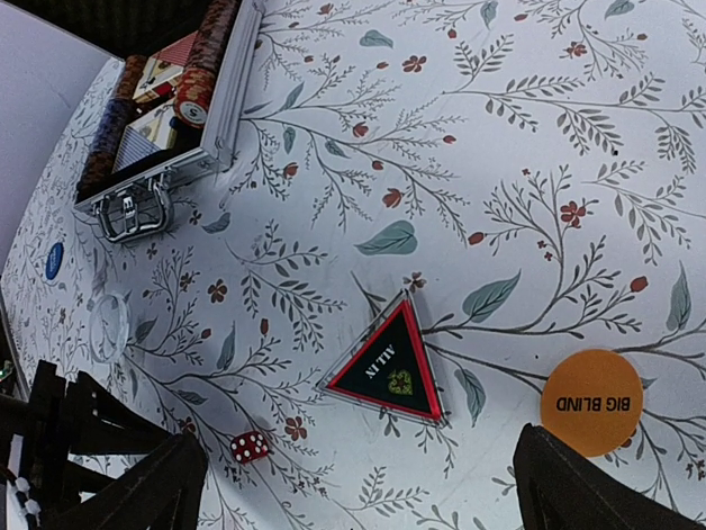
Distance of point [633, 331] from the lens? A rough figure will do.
about 0.14 m
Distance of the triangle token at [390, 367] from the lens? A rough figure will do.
about 0.18 m
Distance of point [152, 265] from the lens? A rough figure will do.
about 0.28 m
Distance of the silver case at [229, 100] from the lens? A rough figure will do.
about 0.27 m
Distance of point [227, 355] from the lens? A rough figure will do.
about 0.23 m
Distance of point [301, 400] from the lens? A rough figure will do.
about 0.20 m
